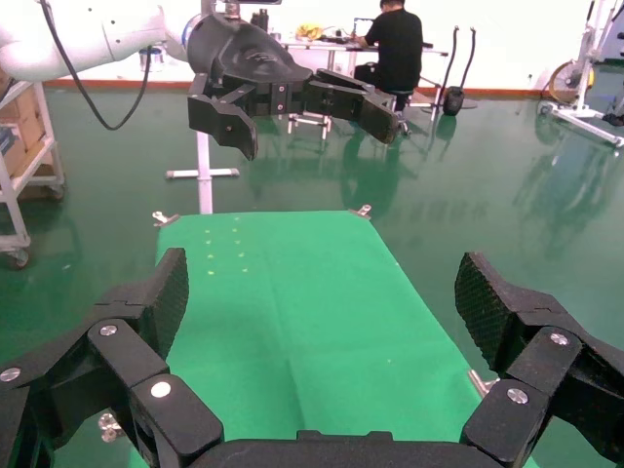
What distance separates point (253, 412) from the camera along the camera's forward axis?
68.5 centimetres

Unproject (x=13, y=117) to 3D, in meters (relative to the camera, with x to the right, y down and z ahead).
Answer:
(-1.356, -0.529, 1.873)

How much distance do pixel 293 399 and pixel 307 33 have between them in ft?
10.567

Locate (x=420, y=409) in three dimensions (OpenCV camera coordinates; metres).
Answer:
(0.178, 0.289, 0.698)

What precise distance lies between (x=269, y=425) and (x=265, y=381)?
0.085 m

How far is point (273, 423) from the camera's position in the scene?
67.0 centimetres

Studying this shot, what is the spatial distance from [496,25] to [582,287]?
3092 mm

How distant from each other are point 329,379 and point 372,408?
0.089 m

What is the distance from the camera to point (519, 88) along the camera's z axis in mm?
4480

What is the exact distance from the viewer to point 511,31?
13.685ft

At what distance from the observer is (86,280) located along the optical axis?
178.9 cm

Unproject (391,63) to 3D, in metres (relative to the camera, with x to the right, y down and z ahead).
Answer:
(0.577, -1.245, 3.137)

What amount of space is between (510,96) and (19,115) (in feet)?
14.465

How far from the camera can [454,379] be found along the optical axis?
2.458ft

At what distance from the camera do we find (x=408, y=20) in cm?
300.2

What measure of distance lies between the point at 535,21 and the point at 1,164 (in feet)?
14.986

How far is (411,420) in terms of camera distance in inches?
26.77

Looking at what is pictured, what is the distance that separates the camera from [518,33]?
13.735 feet
